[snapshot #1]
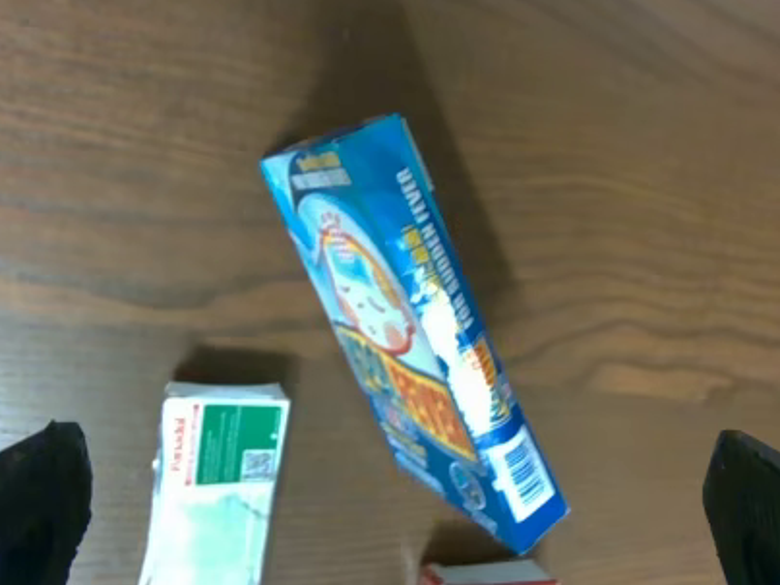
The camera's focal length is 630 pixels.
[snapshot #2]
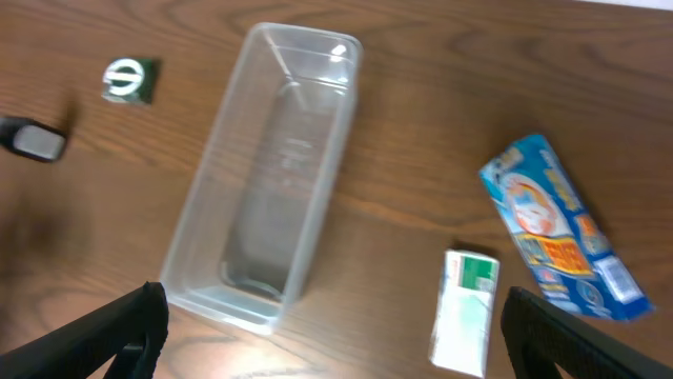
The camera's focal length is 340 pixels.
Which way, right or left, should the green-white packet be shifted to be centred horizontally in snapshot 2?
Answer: left
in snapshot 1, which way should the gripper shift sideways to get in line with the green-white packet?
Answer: left
